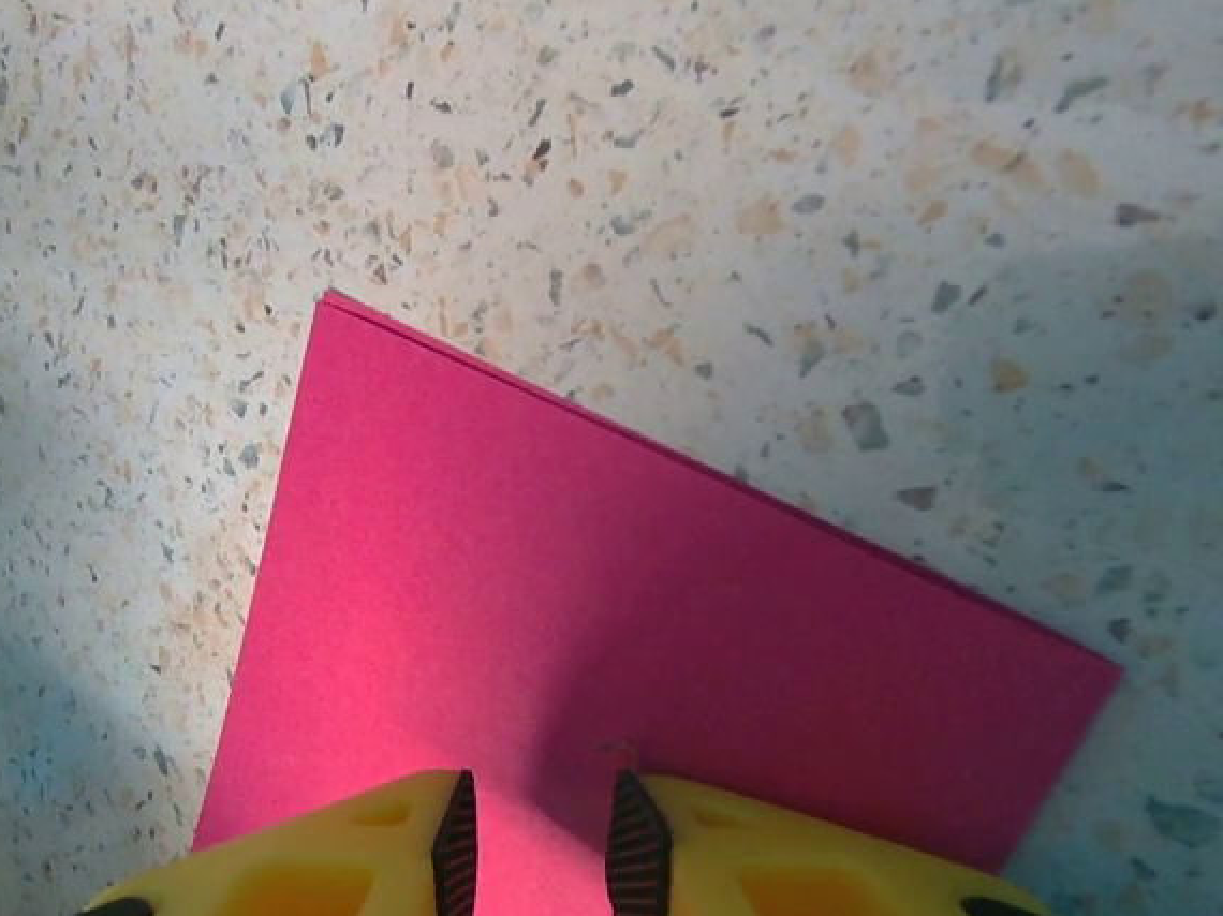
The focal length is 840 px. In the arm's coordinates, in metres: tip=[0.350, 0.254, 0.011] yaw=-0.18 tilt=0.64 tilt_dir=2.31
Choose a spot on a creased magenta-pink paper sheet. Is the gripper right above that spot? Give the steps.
Creased magenta-pink paper sheet: at (505, 588)
Going straight down, the gripper lands at: (570, 797)
Offset right in the picture ~ -0.008 m
Offset up in the picture ~ 0.024 m
Picture right, in the arm's axes = (cos(yaw), sin(yaw)) = (cos(-0.18), sin(-0.18)) = (0.984, -0.179)
Picture up, in the arm's axes = (-sin(yaw), cos(yaw)) = (0.179, 0.984)
Move = offset right * picture right + offset up * picture up = -0.008 * (0.984, -0.179) + 0.024 * (0.179, 0.984) = (-0.004, 0.025) m
Target = tip + move = (0.350, 0.254) + (-0.004, 0.025) = (0.346, 0.279) m
Distance to move = sqrt((-0.004)**2 + 0.025**2) = 0.025 m
Lined up (within 0.02 m)? 0.025 >= 0.02, so no
